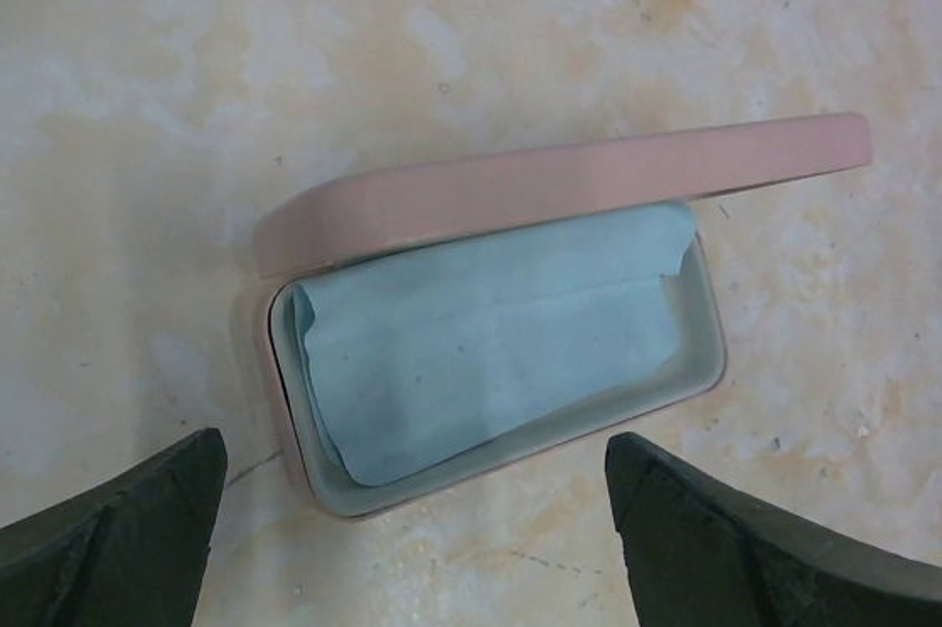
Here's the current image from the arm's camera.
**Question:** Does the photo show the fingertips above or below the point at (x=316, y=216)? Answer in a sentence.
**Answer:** The fingertips appear below the point at (x=316, y=216) in the photo.

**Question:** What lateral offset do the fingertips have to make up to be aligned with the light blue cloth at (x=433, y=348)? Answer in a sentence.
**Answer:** The lateral offset of the light blue cloth at (x=433, y=348) from the gripper fingertips is 0.2 inches to the right.

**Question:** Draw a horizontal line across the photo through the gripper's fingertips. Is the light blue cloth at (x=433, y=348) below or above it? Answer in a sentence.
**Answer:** The light blue cloth at (x=433, y=348) appears above the gripper's fingertips in the photo.

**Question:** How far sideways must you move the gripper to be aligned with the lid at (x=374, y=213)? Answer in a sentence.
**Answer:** Taken left-right from the claw, the lid at (x=374, y=213) is located 0.3 inches to the left.

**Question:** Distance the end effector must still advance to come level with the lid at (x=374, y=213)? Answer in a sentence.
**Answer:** Along where the gripper points, the separation between its tips and the lid at (x=374, y=213) is 0.5 inches.

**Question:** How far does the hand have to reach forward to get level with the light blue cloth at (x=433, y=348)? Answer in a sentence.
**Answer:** Depth-wise, along the approach, the light blue cloth at (x=433, y=348) lies in front of the fingers by 2.2 inches.

